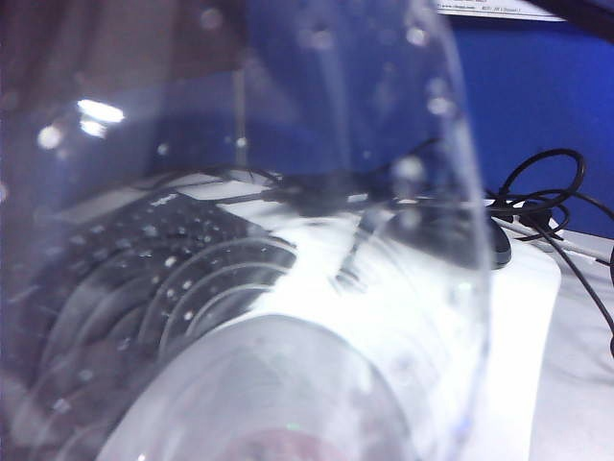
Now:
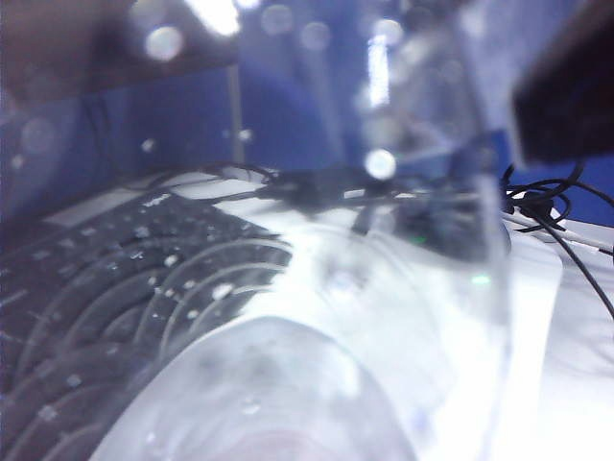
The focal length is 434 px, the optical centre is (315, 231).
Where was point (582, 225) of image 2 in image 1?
[580, 235]
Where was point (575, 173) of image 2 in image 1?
[575, 183]
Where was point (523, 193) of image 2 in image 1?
[522, 202]
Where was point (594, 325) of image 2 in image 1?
[591, 333]
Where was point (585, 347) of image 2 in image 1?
[582, 354]
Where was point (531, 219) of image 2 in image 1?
[530, 228]
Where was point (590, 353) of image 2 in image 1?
[587, 361]
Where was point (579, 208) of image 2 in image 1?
[578, 219]
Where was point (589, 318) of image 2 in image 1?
[587, 326]
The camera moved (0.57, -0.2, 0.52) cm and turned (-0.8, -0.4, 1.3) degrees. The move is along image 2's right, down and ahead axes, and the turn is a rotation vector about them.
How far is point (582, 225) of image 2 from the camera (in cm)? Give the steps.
In image 1: (580, 235)
Lens distortion: small
Without the rotation = (580, 235) rotated by (0.8, 0.4, -1.3) degrees = (584, 223)
Disparity in x = 584 - 582 = 2 px, too small to triangulate
Depth: about 51.7 cm
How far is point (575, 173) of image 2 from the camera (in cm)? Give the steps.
In image 1: (575, 183)
Lens distortion: small
Without the rotation = (575, 183) rotated by (0.8, 0.4, -1.3) degrees = (578, 171)
Disparity in x = 578 - 575 = 3 px, too small to triangulate
Depth: about 36.9 cm
